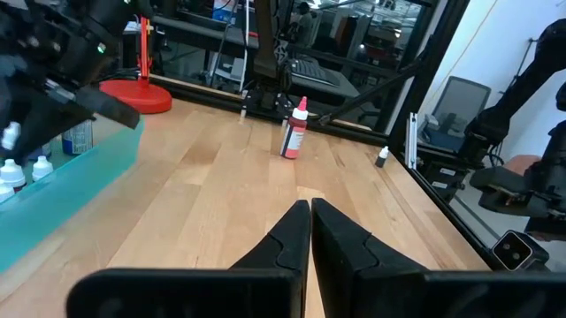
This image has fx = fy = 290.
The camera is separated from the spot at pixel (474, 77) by 325.2 cm.
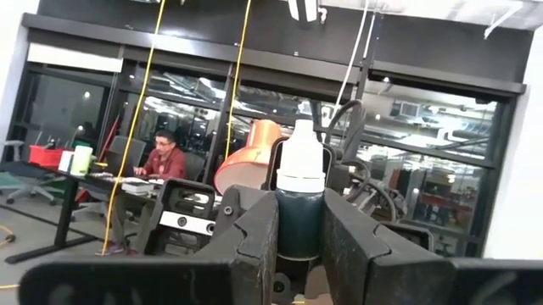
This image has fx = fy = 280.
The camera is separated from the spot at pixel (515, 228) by 282.2 cm.
